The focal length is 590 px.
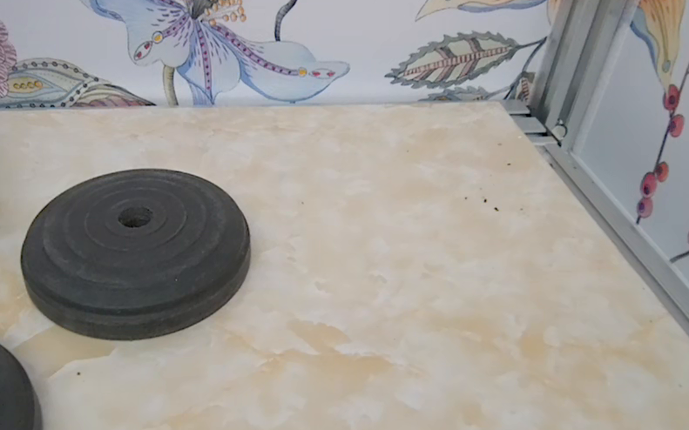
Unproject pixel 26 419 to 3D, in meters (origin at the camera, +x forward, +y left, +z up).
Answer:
(0.202, 0.119, -0.071)

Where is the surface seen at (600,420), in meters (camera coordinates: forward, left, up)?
(0.248, -0.105, -0.081)

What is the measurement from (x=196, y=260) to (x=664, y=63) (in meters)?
0.347

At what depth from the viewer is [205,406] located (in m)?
0.230

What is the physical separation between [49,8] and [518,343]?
0.364 m

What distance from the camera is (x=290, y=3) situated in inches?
17.40

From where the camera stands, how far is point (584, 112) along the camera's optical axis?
498mm

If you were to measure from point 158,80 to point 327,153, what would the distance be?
15.1cm

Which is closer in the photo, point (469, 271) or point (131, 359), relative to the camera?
point (131, 359)

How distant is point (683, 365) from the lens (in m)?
0.279

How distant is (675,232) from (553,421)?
0.747 ft

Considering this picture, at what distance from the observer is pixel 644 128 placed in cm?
44.8

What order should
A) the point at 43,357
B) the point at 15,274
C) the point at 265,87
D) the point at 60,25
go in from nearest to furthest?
the point at 43,357 < the point at 15,274 < the point at 60,25 < the point at 265,87

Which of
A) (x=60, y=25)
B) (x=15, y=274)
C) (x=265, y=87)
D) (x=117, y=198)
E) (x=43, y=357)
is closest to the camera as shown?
(x=43, y=357)

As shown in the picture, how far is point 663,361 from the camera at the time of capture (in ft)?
0.916

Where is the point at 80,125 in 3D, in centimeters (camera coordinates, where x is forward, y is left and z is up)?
(38.4, 17.8, 5.5)

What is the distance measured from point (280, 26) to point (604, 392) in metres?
0.319

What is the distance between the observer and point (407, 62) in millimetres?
486

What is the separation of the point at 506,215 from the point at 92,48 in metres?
0.308

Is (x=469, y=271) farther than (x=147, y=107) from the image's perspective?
No

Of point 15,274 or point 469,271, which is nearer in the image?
point 15,274

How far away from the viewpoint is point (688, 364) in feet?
0.917

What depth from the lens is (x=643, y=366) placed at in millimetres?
276
